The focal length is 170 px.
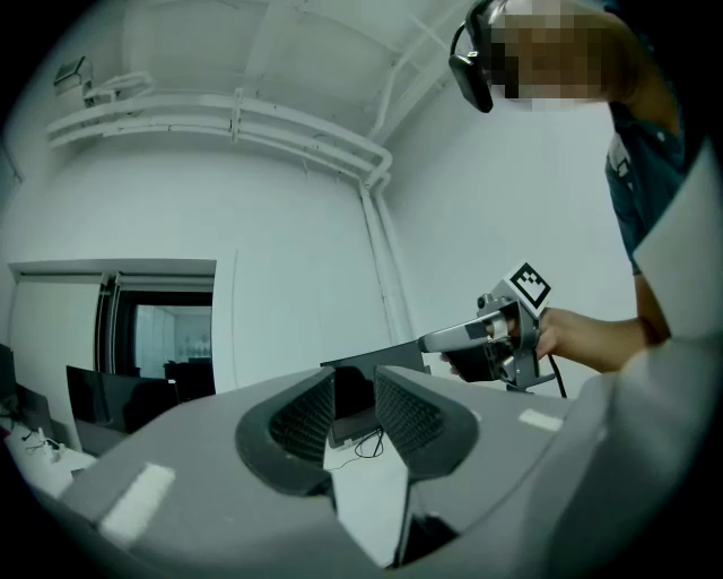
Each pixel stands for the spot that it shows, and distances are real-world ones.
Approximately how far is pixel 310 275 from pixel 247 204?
66.4cm

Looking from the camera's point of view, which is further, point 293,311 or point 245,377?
point 293,311

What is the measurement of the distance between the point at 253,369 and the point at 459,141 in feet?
7.091

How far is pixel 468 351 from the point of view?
217 mm

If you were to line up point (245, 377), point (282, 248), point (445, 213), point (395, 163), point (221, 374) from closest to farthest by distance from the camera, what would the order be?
point (221, 374) < point (245, 377) < point (282, 248) < point (445, 213) < point (395, 163)

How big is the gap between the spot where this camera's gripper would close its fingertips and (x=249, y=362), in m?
0.855

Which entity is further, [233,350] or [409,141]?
[409,141]

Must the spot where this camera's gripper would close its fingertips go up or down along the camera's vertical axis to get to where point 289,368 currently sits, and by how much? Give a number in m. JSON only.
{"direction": "down", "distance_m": 0.367}

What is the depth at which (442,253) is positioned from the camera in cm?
121.4

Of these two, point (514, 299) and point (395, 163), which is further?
point (395, 163)

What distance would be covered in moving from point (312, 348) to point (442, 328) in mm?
910

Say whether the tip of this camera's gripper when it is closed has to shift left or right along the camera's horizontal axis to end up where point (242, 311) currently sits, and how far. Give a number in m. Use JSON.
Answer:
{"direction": "left", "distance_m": 0.602}

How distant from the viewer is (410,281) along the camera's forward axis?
55.90 inches

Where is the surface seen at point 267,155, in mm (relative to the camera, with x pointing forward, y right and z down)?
(1203, -833, -1191)

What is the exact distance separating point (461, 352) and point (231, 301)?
0.948 meters

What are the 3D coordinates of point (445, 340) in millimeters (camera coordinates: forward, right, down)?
(188, 104, 65)

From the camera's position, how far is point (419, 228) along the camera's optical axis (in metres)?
1.385

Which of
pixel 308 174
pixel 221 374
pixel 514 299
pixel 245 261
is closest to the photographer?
pixel 514 299

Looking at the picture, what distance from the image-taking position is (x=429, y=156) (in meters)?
1.304

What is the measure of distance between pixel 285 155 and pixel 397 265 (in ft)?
4.910

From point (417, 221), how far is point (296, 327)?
50.58 inches

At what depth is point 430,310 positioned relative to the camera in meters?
1.253

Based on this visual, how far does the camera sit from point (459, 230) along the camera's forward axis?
1114 mm

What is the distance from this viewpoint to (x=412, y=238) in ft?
4.709

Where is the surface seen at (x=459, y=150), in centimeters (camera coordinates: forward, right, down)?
(107.9, 83.4, -113.9)

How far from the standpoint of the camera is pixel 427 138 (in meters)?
1.316

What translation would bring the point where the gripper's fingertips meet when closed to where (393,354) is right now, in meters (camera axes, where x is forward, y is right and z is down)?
(0.761, 0.176, 0.310)
